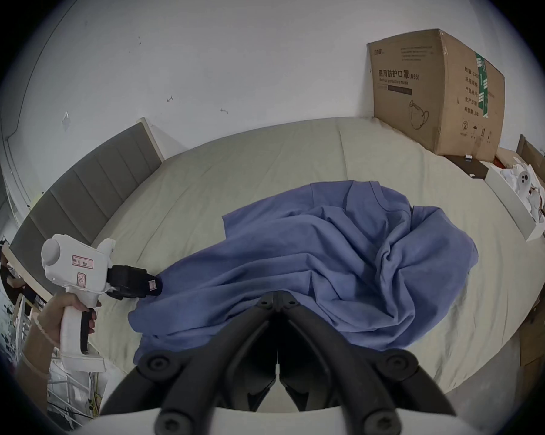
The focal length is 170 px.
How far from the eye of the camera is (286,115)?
92.1cm

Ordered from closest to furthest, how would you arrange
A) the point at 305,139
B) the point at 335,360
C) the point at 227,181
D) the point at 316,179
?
1. the point at 335,360
2. the point at 316,179
3. the point at 227,181
4. the point at 305,139

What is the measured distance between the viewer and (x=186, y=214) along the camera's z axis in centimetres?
42.3

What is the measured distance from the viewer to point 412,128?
0.515 metres

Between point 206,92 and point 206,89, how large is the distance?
0.065 ft

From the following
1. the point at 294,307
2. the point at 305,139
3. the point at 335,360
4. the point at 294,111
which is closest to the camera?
the point at 335,360

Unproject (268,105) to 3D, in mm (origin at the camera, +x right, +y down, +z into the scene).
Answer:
(-28, -663, 885)

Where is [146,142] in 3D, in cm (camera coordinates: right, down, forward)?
(-86.9, -52.1, 91.0)

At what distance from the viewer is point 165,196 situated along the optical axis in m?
0.552

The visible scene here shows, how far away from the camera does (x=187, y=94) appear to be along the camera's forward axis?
81.6 centimetres

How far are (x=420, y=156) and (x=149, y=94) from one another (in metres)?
1.510

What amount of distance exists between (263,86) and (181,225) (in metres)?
0.894

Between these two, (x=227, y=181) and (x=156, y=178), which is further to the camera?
(x=156, y=178)

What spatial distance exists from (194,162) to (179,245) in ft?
1.799

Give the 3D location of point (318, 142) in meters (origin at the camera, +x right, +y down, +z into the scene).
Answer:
(0.171, -0.284, 0.594)

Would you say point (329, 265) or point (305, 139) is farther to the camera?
point (305, 139)

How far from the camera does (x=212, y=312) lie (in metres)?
0.193

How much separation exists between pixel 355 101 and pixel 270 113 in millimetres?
530

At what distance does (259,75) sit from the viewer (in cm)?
76.1

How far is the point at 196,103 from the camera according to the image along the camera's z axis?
0.866 m

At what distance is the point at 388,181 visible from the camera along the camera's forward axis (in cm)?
34.6

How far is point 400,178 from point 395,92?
24.10 inches

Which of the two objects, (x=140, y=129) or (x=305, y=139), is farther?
(x=140, y=129)
